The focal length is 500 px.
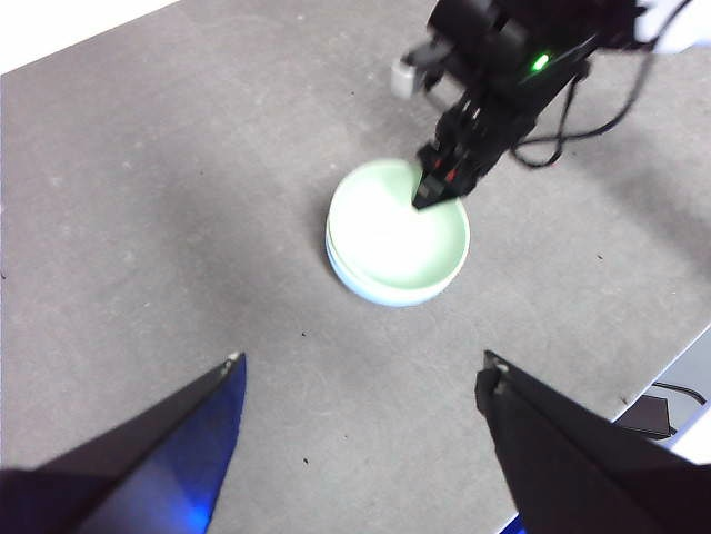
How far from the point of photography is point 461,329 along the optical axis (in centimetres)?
53.8

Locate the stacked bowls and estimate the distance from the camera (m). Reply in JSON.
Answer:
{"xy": [399, 230], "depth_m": 0.508}

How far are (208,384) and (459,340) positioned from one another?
0.45 m

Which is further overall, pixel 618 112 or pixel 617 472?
pixel 618 112

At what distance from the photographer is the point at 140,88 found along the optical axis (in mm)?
669

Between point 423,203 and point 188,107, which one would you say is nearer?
point 423,203

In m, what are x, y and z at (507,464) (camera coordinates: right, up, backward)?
(0.032, -0.044, -0.113)

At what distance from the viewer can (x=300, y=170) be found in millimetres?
623

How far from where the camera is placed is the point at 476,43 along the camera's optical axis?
34.3 cm

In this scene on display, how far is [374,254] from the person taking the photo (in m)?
0.50

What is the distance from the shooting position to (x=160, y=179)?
1.988ft

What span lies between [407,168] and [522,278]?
0.19m

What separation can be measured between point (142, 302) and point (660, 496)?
0.54 m

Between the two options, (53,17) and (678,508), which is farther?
(53,17)

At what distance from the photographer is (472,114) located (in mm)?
387

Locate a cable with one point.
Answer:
(686, 391)

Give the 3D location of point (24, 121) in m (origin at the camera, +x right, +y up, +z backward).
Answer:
(-0.424, 0.183, -0.634)

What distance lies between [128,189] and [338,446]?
0.38m

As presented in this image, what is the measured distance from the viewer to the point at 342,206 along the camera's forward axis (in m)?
0.50
